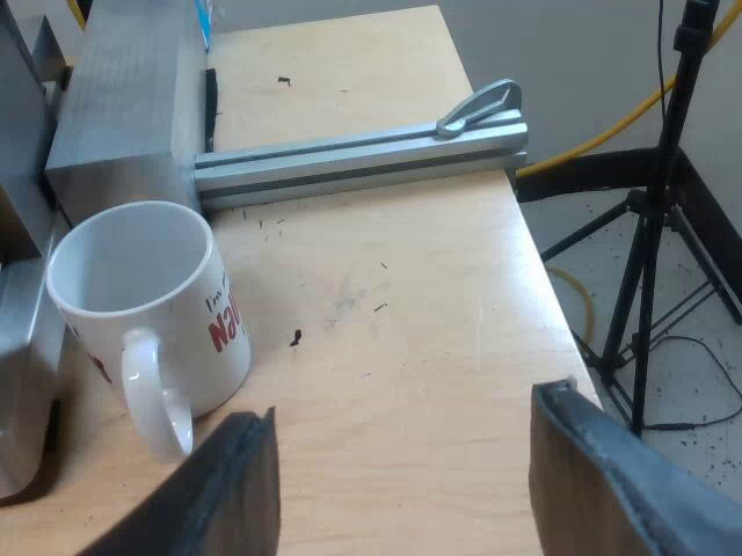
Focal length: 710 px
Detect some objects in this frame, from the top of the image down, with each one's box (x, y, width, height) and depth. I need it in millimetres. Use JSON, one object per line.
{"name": "black tripod", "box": [541, 0, 182, 436], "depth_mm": 955}
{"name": "rectangular metal beam", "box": [46, 0, 160, 224], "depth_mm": 456}
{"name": "metal carabiner", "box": [436, 79, 86, 59], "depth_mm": 525}
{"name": "rectangular metal beam", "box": [196, 109, 332, 101], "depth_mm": 497}
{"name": "white mug", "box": [46, 202, 204, 259], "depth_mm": 411}
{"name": "yellow cable", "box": [546, 265, 49, 80], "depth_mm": 1499}

